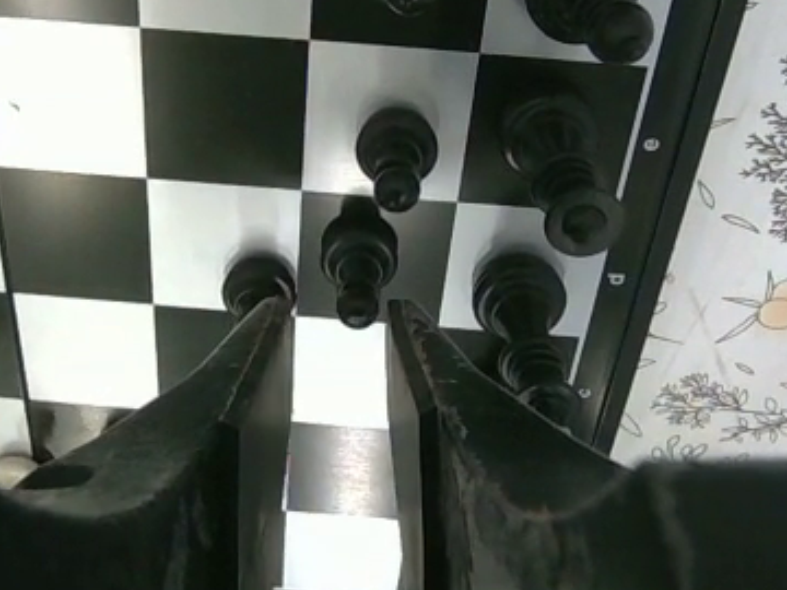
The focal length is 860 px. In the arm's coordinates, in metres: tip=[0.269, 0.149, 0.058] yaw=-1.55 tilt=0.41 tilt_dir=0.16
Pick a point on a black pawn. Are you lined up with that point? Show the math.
Black pawn: at (394, 149)
Spot straight below the gripper: (342, 250)
Error right in the image ≈ 0.010 m
Error up in the image ≈ 0.024 m
Image right, in the arm's axes = (cos(yaw), sin(yaw)) = (cos(-1.55), sin(-1.55)) = (0.021, -1.000)
Image up, in the arm's axes = (-sin(yaw), cos(yaw)) = (1.000, 0.021)
Move = error right × image right + error up × image up = 0.010 × (0.021, -1.000) + 0.024 × (1.000, 0.021) = (0.024, -0.009) m
New position = tip + move = (0.269, 0.149) + (0.024, -0.009) = (0.293, 0.140) m
Length of the move = √(0.024² + (-0.009)²) = 0.026 m
Lined up (within 0.02 m)? 0.026 ≥ 0.02, so no
